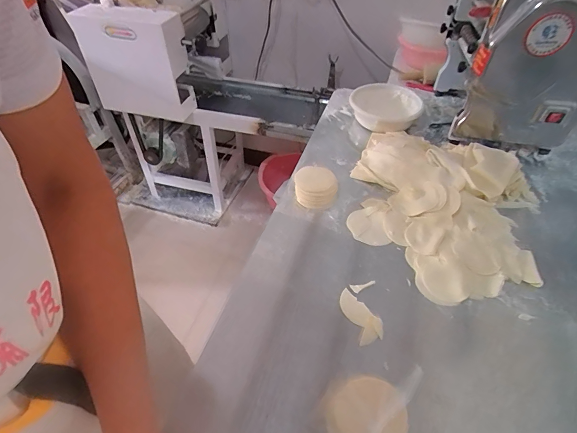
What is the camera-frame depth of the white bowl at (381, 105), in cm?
95.1
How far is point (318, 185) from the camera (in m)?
0.727
